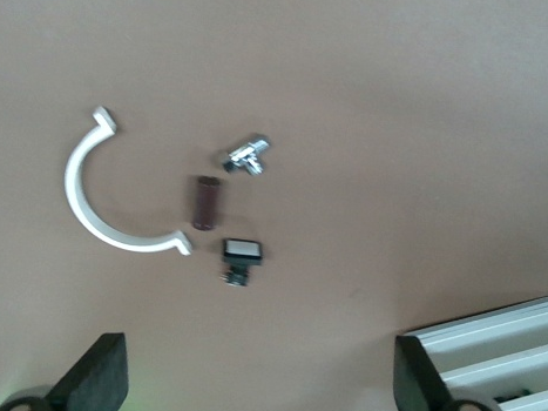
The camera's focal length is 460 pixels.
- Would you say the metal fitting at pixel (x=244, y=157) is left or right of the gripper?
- Left.
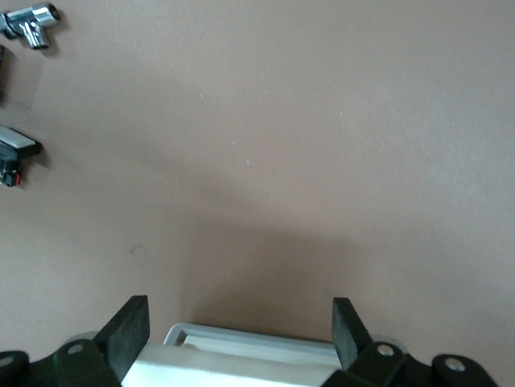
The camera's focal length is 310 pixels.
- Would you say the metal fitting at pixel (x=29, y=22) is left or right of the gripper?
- Left.
